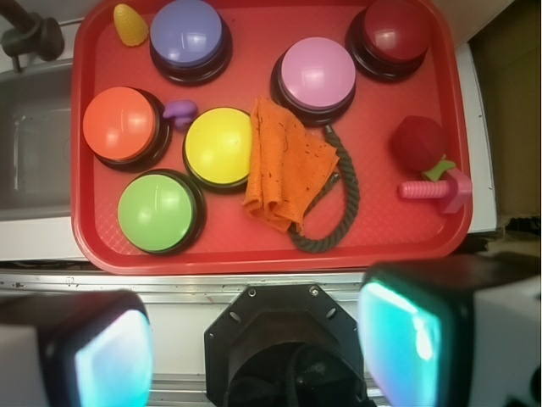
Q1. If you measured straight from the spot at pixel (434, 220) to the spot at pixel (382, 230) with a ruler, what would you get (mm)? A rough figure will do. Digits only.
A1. 59

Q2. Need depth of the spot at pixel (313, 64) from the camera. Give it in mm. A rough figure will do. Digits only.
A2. 254

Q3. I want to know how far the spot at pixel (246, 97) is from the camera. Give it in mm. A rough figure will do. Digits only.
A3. 290

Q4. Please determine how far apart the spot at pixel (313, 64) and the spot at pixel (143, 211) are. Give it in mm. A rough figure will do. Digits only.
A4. 209

